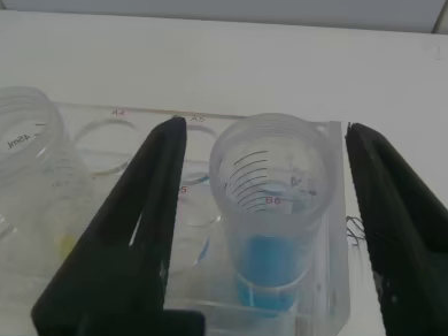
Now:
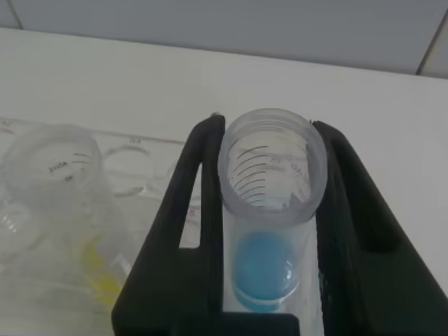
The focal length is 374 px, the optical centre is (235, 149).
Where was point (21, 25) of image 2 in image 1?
[4, 6]
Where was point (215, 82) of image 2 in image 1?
[212, 52]
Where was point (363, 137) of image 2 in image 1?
[376, 103]
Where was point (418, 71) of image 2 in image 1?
[434, 30]
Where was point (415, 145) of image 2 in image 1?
[434, 109]
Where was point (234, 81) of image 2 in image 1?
[233, 50]
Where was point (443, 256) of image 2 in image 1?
out of view
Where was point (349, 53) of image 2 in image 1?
[357, 13]
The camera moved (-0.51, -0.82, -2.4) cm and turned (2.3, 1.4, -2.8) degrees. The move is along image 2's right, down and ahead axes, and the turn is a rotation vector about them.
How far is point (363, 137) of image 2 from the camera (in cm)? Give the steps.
Match in image 1: (376, 103)
Lens distortion: small
Without the rotation = (376, 103) rotated by (-2.3, -1.4, 2.8) degrees = (367, 125)
Parallax in y = 125 - 137 = -12 px
Pixels from centre = 125 - 149 = -24 px
Depth = (focal length × move down - pixels from centre × move ahead) / parallax = (374 × (-0.82) - (-24) × (-2.4)) / (-12) = (-306.68 - 57.6) / (-12) = -364.28 / (-12) = 30.4 cm
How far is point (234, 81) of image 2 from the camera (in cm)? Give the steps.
Match in image 1: (233, 50)
Lens distortion: small
Without the rotation = (233, 50) rotated by (-2.3, -1.4, 2.8) degrees = (228, 66)
Parallax in y = 66 - 81 = -15 px
Pixels from centre = 66 - 149 = -83 px
Depth = (focal length × move down - pixels from centre × move ahead) / parallax = (374 × (-0.82) - (-83) × (-2.4)) / (-15) = (-306.68 - 199.2) / (-15) = -505.88 / (-15) = 33.7 cm
